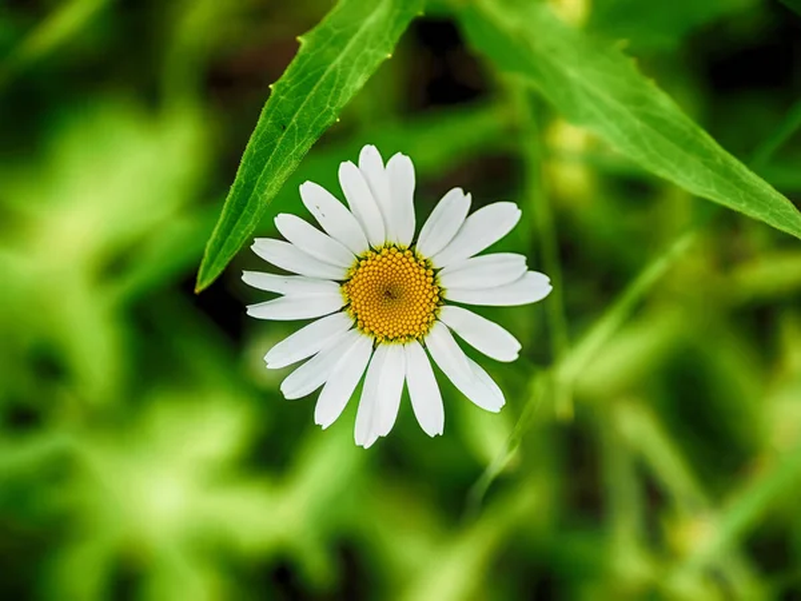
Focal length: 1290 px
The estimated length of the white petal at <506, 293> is 0.5 inches.
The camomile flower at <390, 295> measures 1.7 inches across.
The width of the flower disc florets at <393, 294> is 0.5 inches.
